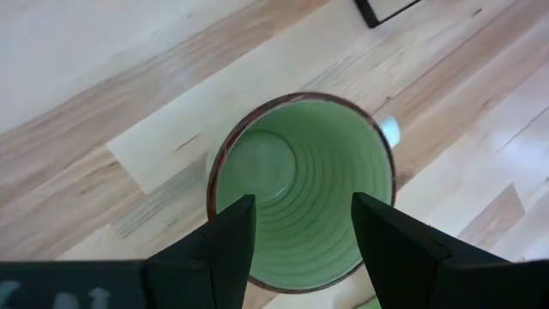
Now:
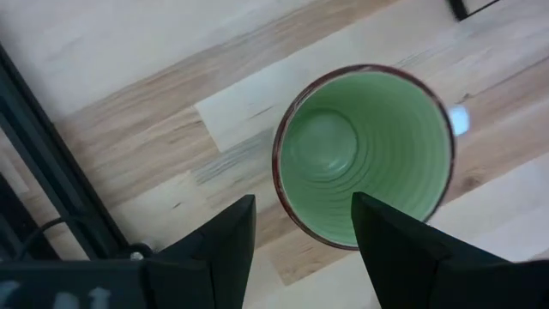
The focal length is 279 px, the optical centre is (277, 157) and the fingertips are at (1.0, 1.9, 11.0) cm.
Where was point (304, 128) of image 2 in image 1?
[238, 154]
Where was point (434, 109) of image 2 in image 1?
[370, 129]
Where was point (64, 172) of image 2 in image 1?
out of view
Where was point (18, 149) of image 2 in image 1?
out of view
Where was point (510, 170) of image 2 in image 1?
[435, 158]
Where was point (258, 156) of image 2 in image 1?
[191, 192]
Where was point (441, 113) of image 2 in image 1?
[377, 132]
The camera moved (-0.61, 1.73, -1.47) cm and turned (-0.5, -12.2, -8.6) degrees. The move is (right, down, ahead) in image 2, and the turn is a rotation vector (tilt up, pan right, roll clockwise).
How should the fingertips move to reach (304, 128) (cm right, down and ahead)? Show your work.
Same point in image 1: (238, 154)
Lens distortion: small
Corrected for the turn = (238, 154) rotated by (0.5, 12.2, 8.6) degrees = (299, 150)
Parallax in y = 150 - 128 = 22 px
Pixels from centre = 150 - 157 = -7 px
Depth = (focal length * move down - pixels from centre * move ahead) / parallax = (279 * 1.73 - (-7) * (-1.47)) / 22 = (482.67 - 10.29) / 22 = 472.38 / 22 = 21.5 cm
Right of the camera = (x - centre x) * depth / focal length = (304 - 277) * 21.5 / 279 = 2.1 cm
Down from the camera = (y - centre y) * depth / focal length = (128 - 157) * 21.5 / 279 = -2.2 cm
From the fingertips = (right, down, depth) - fingertips = (2.1, -2.2, 21.5) - (1.0, 1.9, 11.0) = (1.1, -4.1, 10.5) cm
If I closed now, would that point be between the fingertips? no
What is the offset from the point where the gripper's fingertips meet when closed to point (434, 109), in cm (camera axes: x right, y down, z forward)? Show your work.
Same point in image 1: (370, 129)
Lens distortion: small
Corrected for the turn = (370, 129) rotated by (0.5, 12.2, 8.6) degrees = (446, 144)
Parallax in y = 144 - 109 = 35 px
Pixels from centre = 144 - 157 = -13 px
Depth = (focal length * move down - pixels from centre * move ahead) / parallax = (279 * 1.73 - (-13) * (-1.47)) / 35 = (482.67 - 19.11) / 35 = 463.56 / 35 = 13.2 cm
Right of the camera = (x - centre x) * depth / focal length = (434 - 277) * 13.2 / 279 = 7.4 cm
Down from the camera = (y - centre y) * depth / focal length = (109 - 157) * 13.2 / 279 = -2.3 cm
From the fingertips = (right, down, depth) - fingertips = (7.4, -2.3, 13.2) - (1.0, 1.9, 11.0) = (6.4, -4.2, 2.2) cm
If I closed now, would that point be between the fingertips? no
